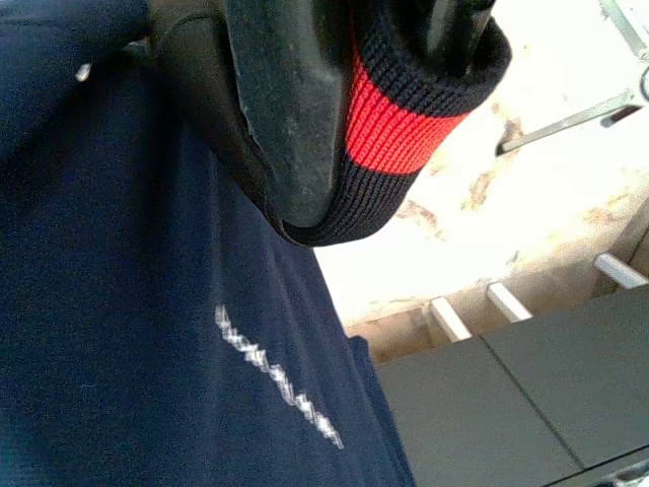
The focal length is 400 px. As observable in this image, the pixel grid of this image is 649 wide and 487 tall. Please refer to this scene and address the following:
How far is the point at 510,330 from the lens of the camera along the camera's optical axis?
999 mm

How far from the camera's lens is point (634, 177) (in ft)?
3.85

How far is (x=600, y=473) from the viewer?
0.73m

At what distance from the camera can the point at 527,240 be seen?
3.913 ft

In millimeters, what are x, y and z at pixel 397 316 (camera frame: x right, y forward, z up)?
(206, 1210, -203)

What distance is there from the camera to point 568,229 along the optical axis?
3.997ft

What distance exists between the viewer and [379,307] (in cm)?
116.7

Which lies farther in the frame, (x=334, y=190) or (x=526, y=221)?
(x=526, y=221)

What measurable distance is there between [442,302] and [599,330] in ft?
1.28

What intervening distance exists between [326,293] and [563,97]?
94.5 cm

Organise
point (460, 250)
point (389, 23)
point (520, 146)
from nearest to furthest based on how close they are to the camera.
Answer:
point (389, 23)
point (520, 146)
point (460, 250)

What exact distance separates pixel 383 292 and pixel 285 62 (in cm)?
109.1

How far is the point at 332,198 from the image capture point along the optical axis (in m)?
0.07

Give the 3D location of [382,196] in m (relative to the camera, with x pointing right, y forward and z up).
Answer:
(0.009, 0.066, 0.008)

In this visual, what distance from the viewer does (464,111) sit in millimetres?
66

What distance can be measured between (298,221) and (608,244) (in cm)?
155.6

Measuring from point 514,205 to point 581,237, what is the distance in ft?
1.12

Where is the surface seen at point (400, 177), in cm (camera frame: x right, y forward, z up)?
(1.1, 6.4, 1.1)

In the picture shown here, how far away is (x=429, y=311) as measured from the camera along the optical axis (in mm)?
1243

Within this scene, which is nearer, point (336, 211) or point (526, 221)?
point (336, 211)

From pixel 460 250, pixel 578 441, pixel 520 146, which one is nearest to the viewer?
pixel 578 441

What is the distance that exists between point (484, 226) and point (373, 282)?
338 millimetres

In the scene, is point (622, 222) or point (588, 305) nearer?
point (588, 305)
